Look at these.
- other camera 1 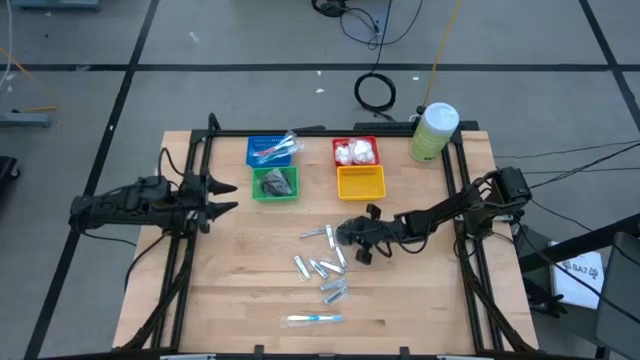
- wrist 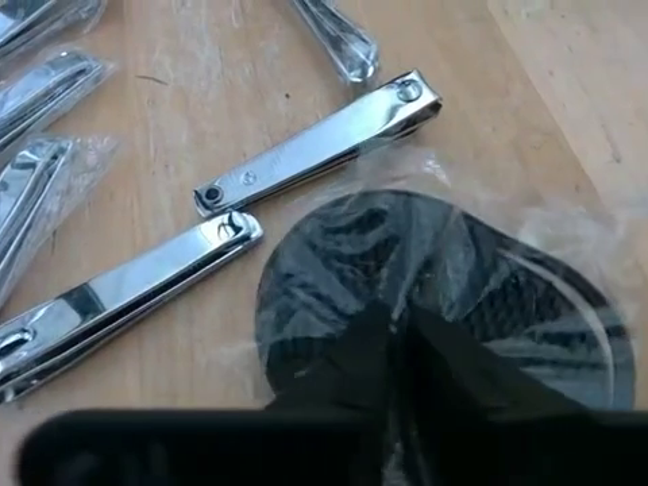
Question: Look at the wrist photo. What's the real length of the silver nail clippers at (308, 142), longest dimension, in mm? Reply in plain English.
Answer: The object referred to as the silver nail clippers at (308, 142) is roughly 73 mm long.

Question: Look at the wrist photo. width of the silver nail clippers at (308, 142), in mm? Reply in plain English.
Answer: The silver nail clippers at (308, 142) is approximately 13 mm in width.

